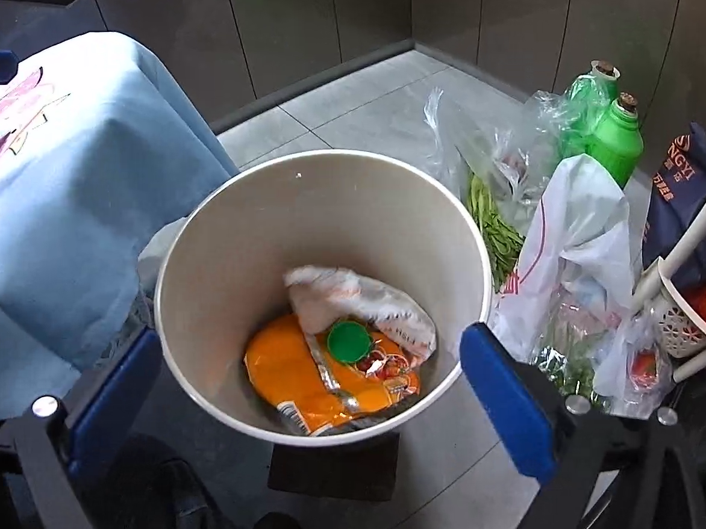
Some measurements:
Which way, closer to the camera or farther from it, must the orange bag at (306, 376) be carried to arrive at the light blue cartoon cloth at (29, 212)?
Closer
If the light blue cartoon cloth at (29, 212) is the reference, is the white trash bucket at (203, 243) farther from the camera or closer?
Farther
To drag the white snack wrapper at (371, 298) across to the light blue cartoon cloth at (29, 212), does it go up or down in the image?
Up
